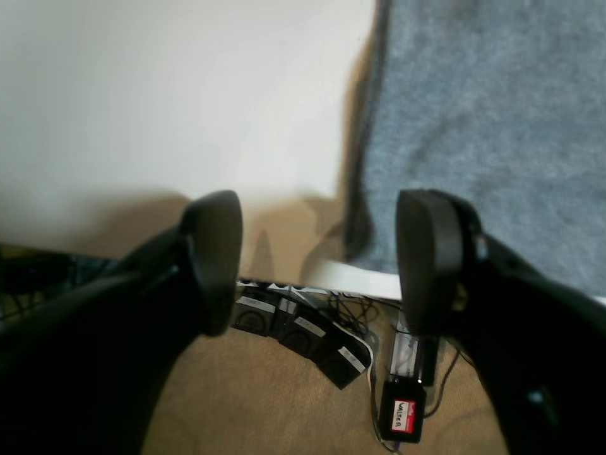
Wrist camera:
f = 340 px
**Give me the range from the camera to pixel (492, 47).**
14.7 centimetres

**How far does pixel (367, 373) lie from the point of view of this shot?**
90.0 centimetres

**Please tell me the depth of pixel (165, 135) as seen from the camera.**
14.6 centimetres

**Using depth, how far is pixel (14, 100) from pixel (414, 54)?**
16.8 centimetres

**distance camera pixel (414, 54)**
14.5 centimetres

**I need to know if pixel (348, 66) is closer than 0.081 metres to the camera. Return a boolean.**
False

